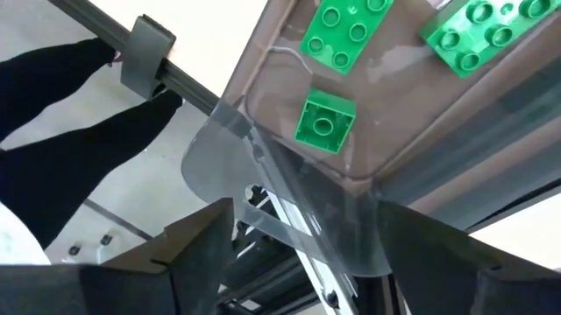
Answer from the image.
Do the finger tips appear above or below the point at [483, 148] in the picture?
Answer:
below
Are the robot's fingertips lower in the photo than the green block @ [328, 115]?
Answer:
yes
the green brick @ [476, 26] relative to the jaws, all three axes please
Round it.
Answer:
right by 9cm, up by 7cm, forward by 6cm
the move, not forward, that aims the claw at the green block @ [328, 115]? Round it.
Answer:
right by 2cm, up by 2cm
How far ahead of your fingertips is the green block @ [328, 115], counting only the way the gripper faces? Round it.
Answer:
9cm
